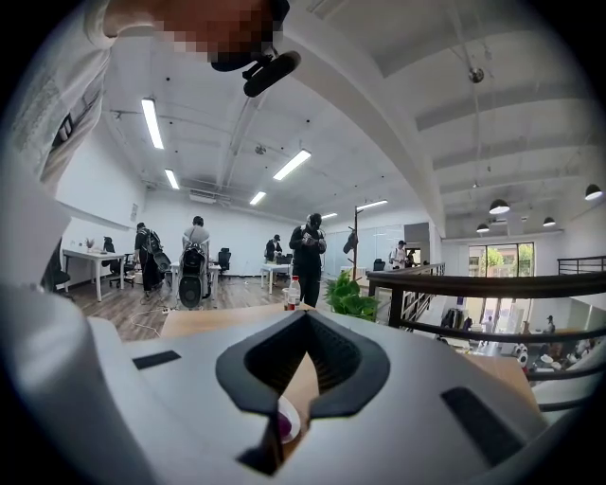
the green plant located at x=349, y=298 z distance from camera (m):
0.47
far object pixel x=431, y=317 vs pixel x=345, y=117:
pixel x=345, y=117
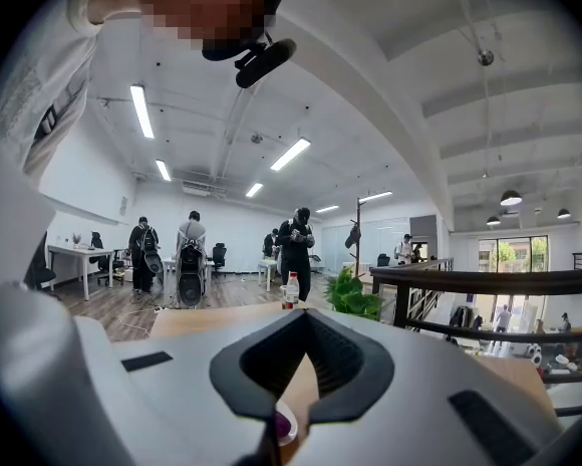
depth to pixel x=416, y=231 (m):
3.68
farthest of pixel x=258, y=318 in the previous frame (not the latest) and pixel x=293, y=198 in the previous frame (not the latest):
pixel x=293, y=198 in the previous frame (not the latest)
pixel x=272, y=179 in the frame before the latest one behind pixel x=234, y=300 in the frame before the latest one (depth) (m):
1.80
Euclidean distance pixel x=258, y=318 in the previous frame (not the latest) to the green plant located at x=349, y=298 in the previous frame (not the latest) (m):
0.45
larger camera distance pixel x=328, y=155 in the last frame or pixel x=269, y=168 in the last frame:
pixel x=269, y=168 in the last frame
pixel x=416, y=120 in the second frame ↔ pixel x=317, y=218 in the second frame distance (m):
5.05
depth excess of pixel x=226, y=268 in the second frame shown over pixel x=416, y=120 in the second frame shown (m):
3.65
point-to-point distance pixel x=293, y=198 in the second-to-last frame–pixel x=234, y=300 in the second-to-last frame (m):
4.57
